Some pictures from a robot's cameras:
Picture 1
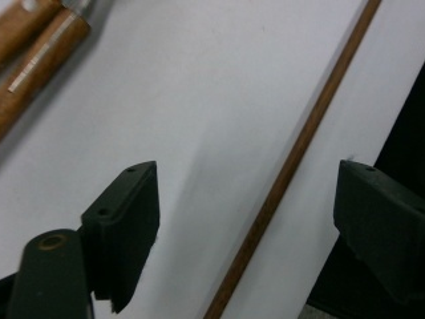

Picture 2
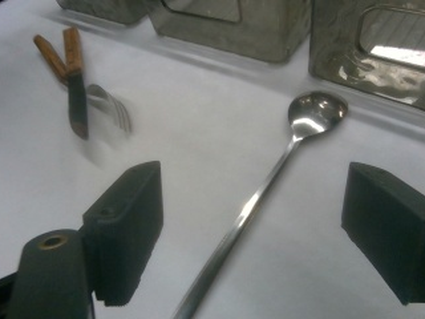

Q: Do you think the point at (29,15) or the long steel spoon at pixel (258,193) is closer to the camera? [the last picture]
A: long steel spoon at pixel (258,193)
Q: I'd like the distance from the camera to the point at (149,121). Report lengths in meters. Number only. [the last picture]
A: 0.229
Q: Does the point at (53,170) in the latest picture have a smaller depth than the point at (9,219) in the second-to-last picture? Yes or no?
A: No.
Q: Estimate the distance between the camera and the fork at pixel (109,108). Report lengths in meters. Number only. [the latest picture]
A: 0.248
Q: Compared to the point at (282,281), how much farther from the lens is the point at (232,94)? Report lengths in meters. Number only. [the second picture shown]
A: 0.085
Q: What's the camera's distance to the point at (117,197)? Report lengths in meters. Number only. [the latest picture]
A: 0.076
